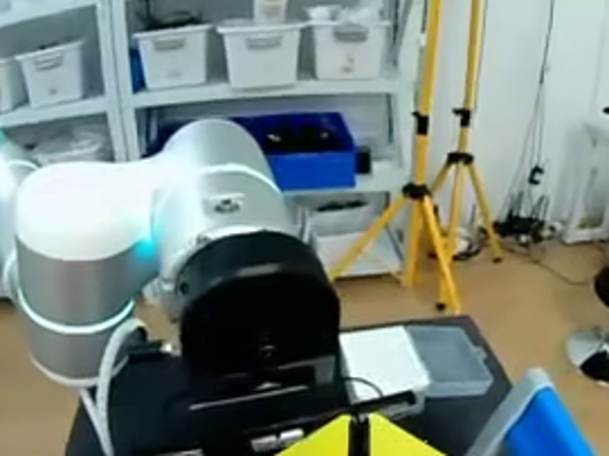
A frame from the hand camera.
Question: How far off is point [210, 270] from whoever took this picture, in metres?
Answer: ~0.177 metres.

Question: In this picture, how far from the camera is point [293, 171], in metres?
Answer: ~1.808 metres.

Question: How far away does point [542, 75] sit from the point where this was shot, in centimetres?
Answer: ~220.8 centimetres.

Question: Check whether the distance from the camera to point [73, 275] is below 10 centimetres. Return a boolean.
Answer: False

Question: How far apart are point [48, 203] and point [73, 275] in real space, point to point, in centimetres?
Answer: ~5.2 centimetres.

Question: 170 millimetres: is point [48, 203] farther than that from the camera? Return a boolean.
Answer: True

